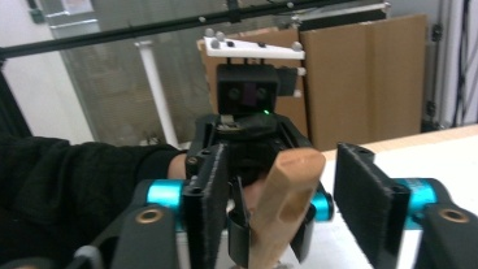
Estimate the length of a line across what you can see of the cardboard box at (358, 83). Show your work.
Real size ≈ 73.6 cm
Edges: (308, 91), (422, 75)
Size in the image = √((422 - 308)² + (91 - 75)²) = 115 px
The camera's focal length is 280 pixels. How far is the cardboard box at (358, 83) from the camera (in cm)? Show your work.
Distance from the camera = focal length · real size / size in the image = 280 · 73.6 / 115 = 179.2 cm
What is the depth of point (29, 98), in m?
2.13
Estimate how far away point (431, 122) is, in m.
1.98
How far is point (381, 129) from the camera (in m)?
1.90
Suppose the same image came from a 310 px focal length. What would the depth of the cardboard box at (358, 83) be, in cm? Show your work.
Distance from the camera = focal length · real size / size in the image = 310 · 73.6 / 115 = 198.4 cm
